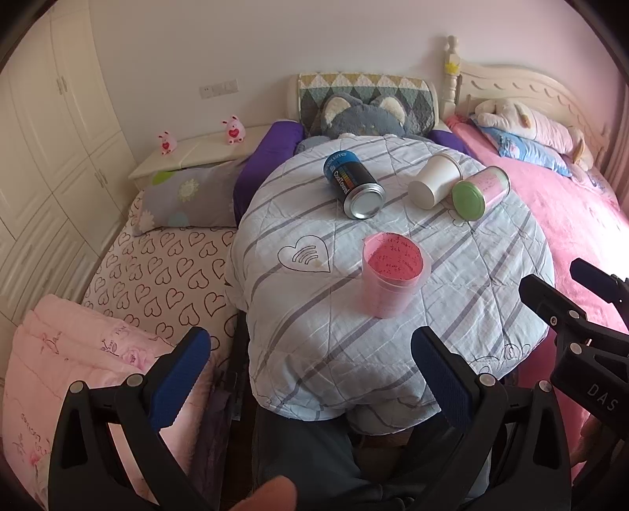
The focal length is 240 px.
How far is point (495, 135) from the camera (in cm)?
80.3
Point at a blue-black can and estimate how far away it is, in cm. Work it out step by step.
Position in the image: (354, 184)
Edges: (334, 194), (371, 175)
Size in the image = sqrt((371 - 334)**2 + (194 - 175)**2) = 42 px
Real size ~ 6.0 cm
Depth = focal length * real size / size in the image = 240 * 6.0 / 42 = 34.3 cm
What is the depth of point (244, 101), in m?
1.183
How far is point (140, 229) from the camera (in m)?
1.054
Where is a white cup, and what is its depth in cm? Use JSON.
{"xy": [433, 180], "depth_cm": 32.7}
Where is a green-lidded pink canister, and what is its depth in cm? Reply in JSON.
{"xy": [479, 190], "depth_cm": 28.8}
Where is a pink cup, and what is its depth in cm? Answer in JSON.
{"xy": [390, 275], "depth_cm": 21.7}
